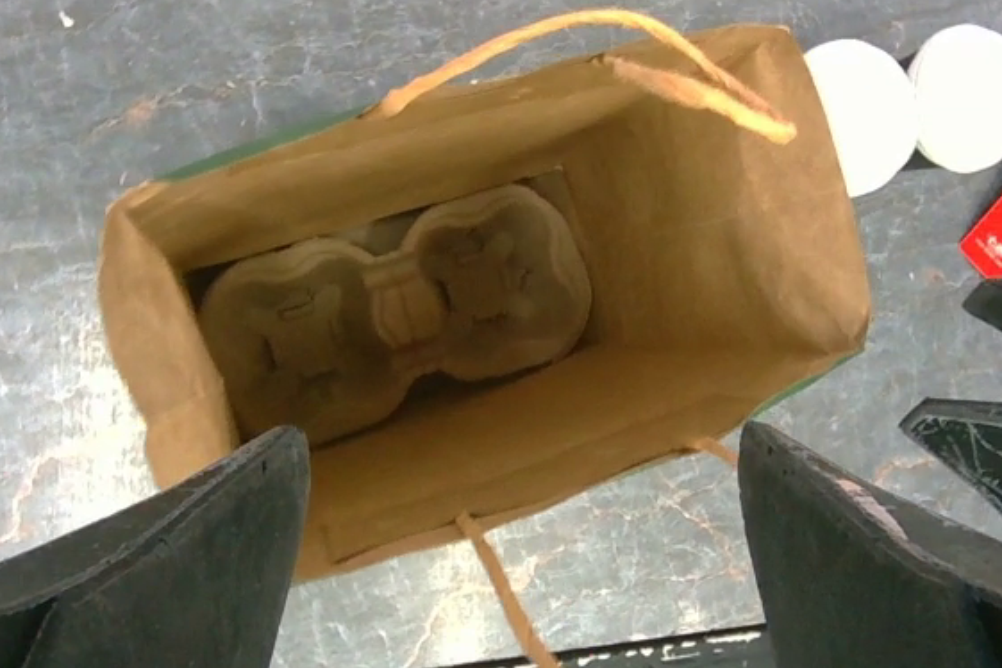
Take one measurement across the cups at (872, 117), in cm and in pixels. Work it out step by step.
Real size ≈ 8.4 cm
Edge pixels: (848, 39), (892, 177)
Size in the image = √((892 − 848)² + (177 − 39)²) = 145 px
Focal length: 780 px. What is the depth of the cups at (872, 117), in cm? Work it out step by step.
Depth = focal length × real size ÷ size in the image = 780 × 8.4 ÷ 145 = 45.2 cm
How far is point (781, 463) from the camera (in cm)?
12.4
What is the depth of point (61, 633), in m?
0.07
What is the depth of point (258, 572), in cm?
12.0
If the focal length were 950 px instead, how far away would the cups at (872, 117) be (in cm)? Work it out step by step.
Depth = focal length × real size ÷ size in the image = 950 × 8.4 ÷ 145 = 55.0 cm
